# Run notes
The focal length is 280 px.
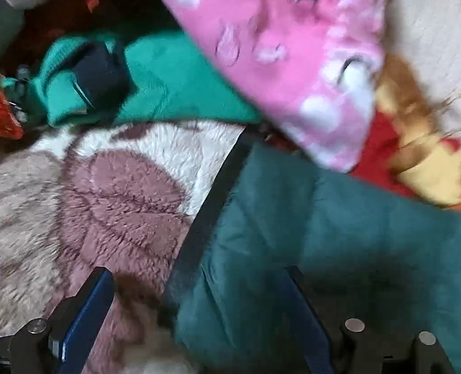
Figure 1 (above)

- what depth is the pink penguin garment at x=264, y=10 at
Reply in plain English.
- 132 mm from the camera.
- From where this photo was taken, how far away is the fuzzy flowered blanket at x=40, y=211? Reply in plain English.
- It's roughly 112 mm from the lens.
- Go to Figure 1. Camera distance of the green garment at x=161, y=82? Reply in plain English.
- 146 mm from the camera.
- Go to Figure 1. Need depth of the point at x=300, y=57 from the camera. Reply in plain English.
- That's 135 mm.
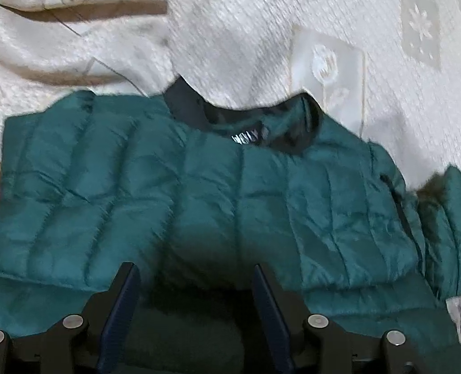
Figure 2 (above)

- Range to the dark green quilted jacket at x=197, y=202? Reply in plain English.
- I'd say 209 mm.
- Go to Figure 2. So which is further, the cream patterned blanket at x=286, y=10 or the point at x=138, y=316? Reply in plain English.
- Farther: the cream patterned blanket at x=286, y=10
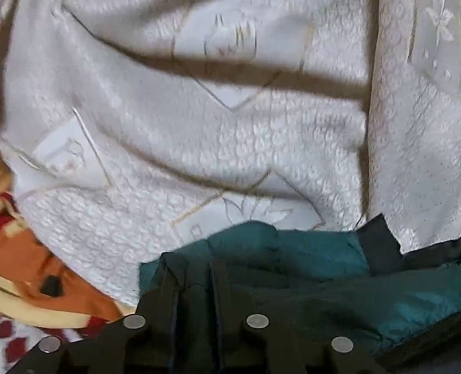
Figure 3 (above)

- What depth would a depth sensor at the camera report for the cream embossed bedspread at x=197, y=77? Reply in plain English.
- Somewhere near 256 mm.
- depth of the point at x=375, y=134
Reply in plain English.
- Roughly 200 mm.
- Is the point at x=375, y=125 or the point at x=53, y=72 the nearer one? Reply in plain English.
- The point at x=375, y=125 is closer.
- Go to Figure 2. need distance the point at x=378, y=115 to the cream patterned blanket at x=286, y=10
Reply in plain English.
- Looks like 179 mm.
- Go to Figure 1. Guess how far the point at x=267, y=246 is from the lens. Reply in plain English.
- It's roughly 120 mm from the lens.
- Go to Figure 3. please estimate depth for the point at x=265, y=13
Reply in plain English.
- Roughly 203 mm from the viewpoint.
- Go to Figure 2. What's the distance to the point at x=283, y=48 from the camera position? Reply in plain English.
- Around 294 mm.
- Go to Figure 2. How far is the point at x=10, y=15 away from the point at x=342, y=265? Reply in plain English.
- That's roughly 492 mm.
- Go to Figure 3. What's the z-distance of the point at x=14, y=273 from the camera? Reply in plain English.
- Roughly 180 mm from the viewpoint.
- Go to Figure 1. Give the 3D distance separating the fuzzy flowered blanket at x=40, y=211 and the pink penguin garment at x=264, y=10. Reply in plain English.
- 161 mm or so.
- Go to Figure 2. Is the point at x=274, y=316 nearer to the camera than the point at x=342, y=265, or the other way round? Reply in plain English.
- Closer: the point at x=274, y=316
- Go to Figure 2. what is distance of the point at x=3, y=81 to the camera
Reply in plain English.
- Roughly 269 mm.
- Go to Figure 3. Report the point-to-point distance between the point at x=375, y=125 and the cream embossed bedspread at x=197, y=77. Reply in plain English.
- About 171 mm, straight-line.
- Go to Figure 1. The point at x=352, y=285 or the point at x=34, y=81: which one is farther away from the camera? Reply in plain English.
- I think the point at x=34, y=81.
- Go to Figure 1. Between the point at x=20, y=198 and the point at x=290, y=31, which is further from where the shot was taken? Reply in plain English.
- It would be the point at x=290, y=31.
